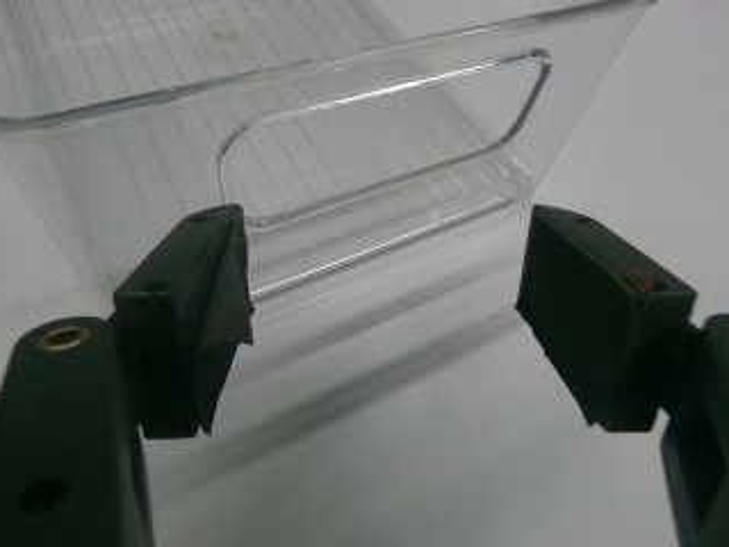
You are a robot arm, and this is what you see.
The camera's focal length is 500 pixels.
Q1. What is the distance between the camera and the point at (700, 206)?
A1. Roughly 203 millimetres.

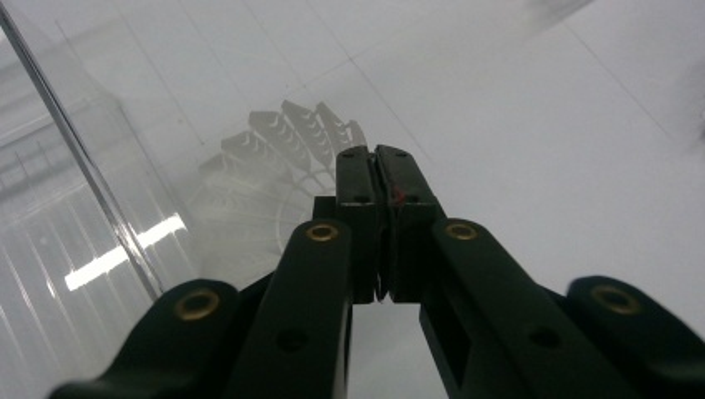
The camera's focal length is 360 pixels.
Q2. What is the distance between the camera and the white birdie at (275, 167)?
A2. Roughly 181 millimetres.

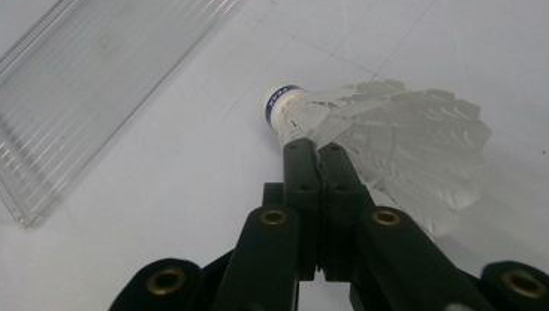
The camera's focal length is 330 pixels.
Q3. What is the distance between the camera and the point at (382, 60)?
A3. Roughly 179 millimetres.

